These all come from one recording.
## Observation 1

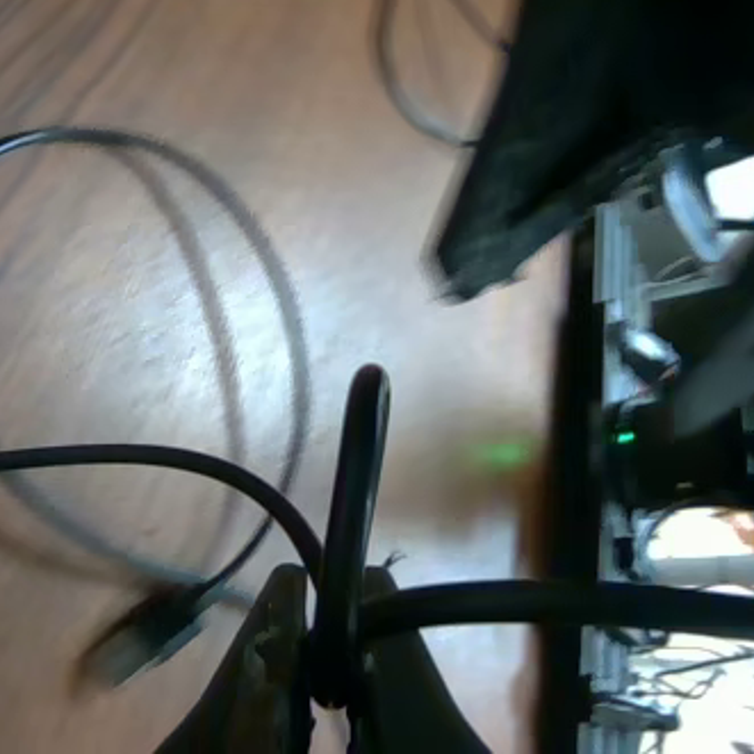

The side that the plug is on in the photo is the left.
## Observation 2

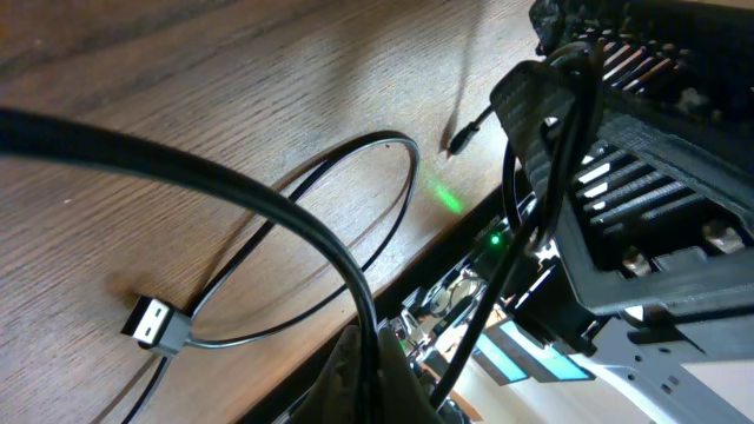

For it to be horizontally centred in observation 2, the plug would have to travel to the right.
